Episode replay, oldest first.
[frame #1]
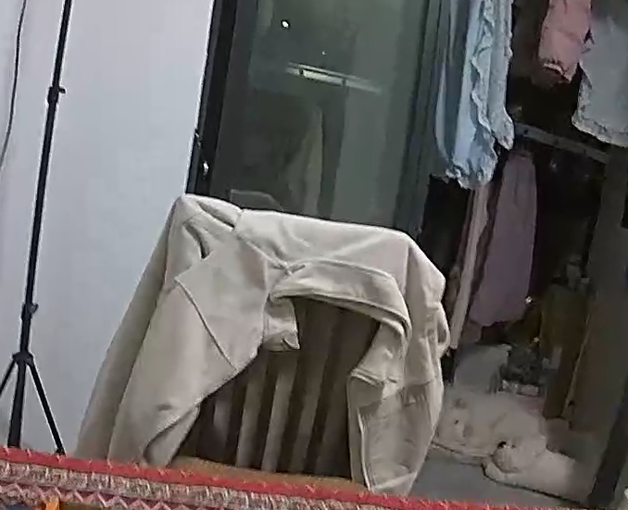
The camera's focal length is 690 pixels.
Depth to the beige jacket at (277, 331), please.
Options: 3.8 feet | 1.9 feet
3.8 feet
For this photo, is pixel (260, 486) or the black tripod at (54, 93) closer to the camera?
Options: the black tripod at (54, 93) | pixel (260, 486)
pixel (260, 486)
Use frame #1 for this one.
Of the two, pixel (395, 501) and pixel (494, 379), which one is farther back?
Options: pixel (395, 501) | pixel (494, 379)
pixel (494, 379)
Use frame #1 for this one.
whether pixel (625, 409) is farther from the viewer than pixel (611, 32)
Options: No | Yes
No
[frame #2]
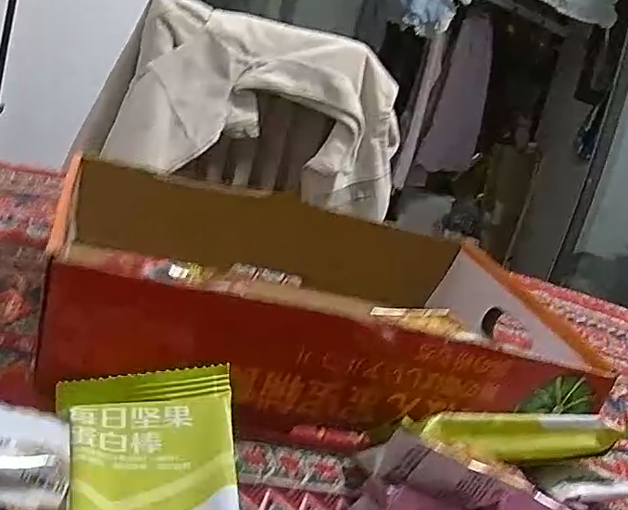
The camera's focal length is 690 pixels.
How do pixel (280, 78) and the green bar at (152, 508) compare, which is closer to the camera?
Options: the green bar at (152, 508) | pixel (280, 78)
the green bar at (152, 508)
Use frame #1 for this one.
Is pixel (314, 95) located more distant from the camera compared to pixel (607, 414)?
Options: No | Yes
No
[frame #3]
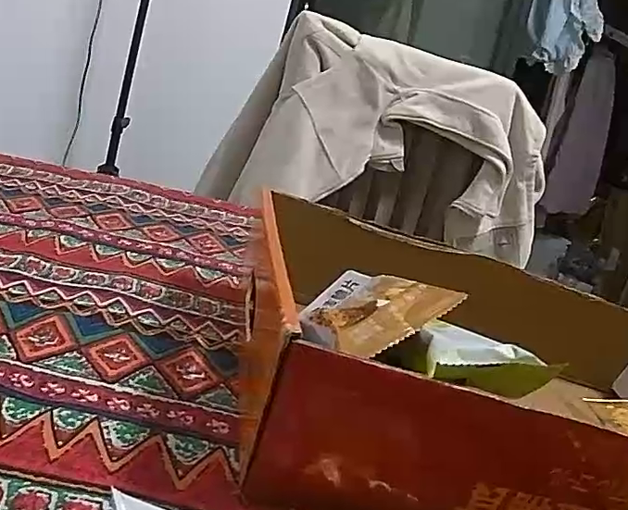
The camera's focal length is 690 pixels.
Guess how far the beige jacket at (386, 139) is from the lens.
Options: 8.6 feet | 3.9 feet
3.9 feet
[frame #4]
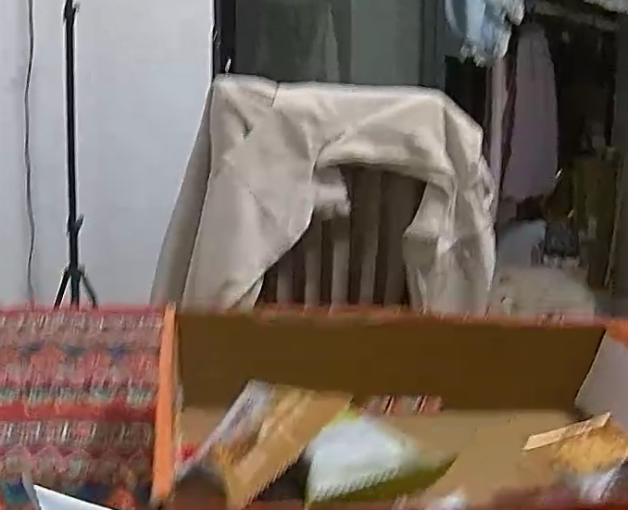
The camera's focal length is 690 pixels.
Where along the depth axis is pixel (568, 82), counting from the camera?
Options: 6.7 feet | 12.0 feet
12.0 feet
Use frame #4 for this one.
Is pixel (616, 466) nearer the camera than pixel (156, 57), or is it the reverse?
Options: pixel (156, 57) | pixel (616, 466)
pixel (616, 466)
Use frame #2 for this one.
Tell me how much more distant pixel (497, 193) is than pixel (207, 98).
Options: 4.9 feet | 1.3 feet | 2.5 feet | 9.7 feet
9.7 feet
